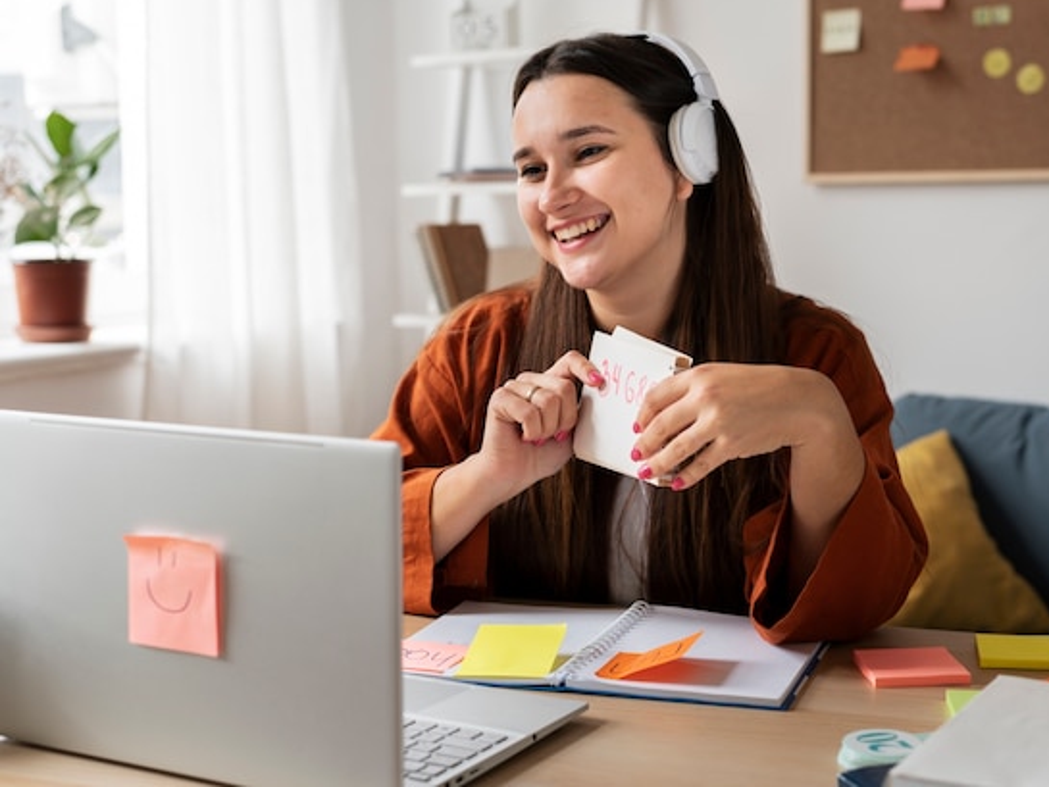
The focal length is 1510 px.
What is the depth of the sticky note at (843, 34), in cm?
305.5
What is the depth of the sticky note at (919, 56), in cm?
298.2
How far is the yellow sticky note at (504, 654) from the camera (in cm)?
136.2
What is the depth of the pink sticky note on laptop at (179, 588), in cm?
102.4
